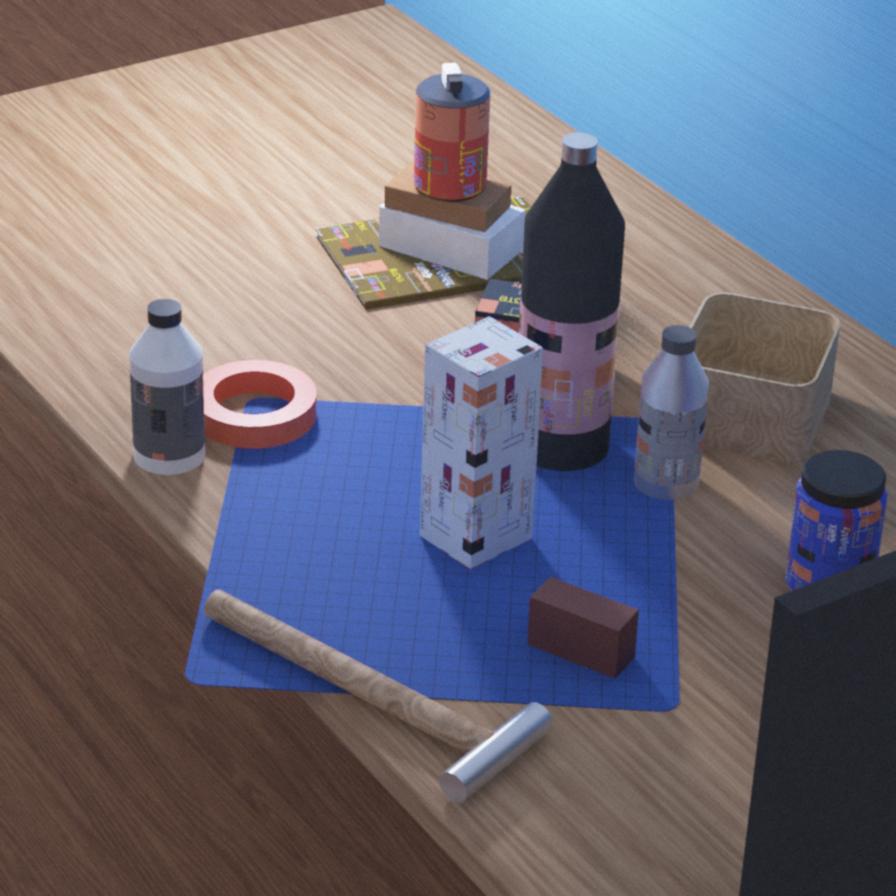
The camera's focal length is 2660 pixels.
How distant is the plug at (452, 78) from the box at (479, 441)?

54 centimetres

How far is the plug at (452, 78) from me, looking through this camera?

261 centimetres

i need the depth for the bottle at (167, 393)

234 centimetres

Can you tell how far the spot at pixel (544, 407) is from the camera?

237 centimetres

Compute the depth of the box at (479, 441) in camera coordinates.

221 centimetres

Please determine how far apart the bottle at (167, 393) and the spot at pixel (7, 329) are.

32 centimetres

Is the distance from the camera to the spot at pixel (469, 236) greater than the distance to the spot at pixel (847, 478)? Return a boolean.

true

